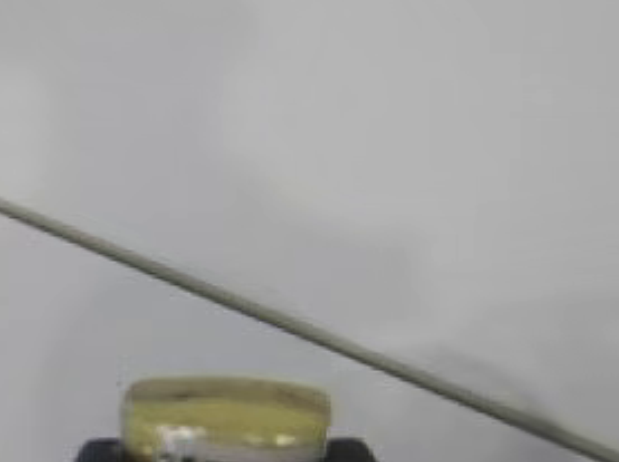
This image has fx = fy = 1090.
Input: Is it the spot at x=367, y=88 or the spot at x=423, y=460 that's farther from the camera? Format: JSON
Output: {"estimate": "spot at x=367, y=88"}
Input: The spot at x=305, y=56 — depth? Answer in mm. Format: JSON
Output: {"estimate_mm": 368}
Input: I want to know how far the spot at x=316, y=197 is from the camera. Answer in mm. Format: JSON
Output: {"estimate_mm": 345}
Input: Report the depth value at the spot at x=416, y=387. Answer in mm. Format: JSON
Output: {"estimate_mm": 321}
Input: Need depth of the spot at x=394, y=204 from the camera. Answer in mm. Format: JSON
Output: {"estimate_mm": 347}
